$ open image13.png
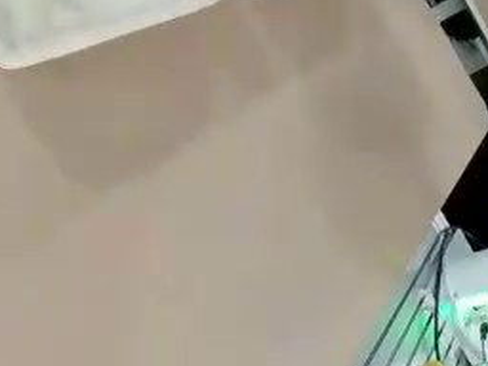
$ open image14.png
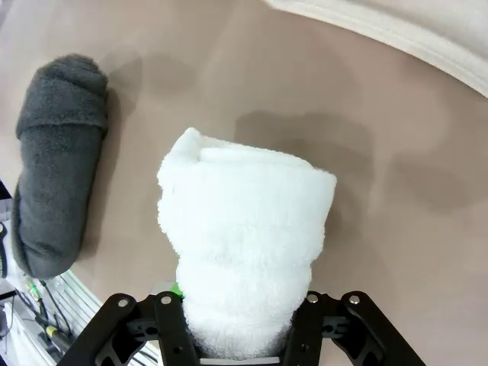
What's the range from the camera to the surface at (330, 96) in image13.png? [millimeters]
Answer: 708
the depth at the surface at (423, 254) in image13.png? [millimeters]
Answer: 1043
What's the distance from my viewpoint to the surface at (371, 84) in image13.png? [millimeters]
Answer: 797
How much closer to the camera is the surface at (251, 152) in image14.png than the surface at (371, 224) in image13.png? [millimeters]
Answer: 562
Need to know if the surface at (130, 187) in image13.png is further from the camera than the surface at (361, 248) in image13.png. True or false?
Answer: False
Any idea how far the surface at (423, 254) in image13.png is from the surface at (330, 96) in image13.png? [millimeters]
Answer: 434
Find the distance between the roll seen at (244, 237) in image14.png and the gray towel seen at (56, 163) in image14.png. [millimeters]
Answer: 176
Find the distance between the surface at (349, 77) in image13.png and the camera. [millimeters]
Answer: 763
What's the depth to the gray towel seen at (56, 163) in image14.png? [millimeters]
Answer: 181
